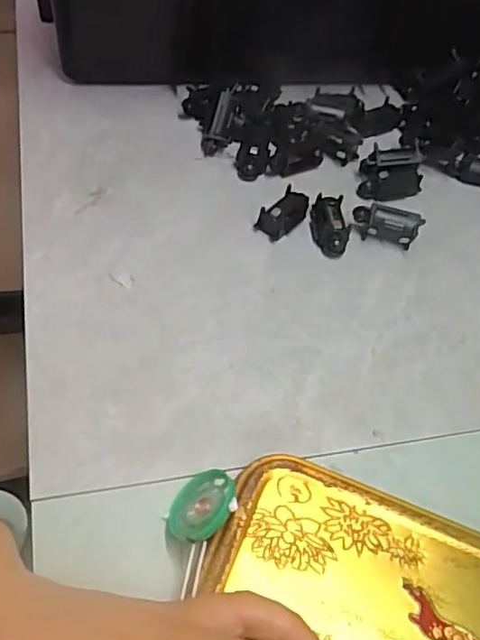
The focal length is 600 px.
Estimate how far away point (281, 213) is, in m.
0.32
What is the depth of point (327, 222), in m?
0.31
